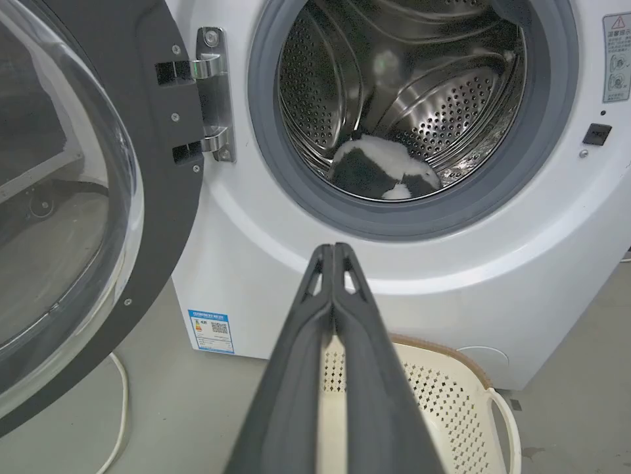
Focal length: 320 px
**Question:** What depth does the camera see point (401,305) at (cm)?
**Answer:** 47.7cm

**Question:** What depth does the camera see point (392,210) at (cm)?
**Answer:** 46.4cm

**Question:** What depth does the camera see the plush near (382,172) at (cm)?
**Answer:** 58.0cm

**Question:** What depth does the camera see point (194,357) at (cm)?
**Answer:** 62.6cm

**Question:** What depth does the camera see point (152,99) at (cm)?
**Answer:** 30.3cm

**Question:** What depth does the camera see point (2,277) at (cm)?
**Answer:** 29.0cm

